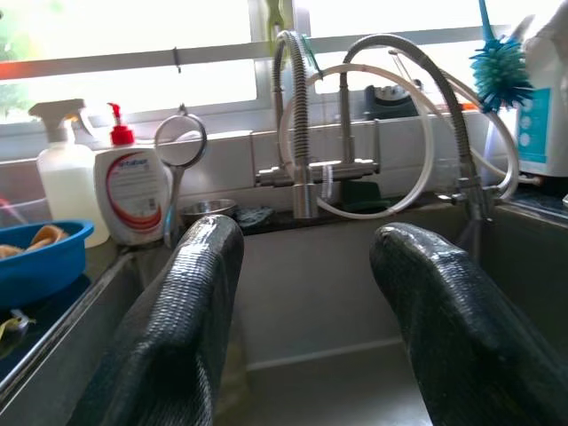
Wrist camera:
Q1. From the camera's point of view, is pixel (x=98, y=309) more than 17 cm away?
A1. Yes

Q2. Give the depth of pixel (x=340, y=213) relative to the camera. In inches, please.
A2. 20 in

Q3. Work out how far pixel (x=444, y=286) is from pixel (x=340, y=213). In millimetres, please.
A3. 452 mm

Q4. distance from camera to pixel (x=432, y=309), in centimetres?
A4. 7 cm

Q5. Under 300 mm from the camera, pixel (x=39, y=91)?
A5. No

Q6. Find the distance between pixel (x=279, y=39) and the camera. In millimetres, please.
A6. 456 mm

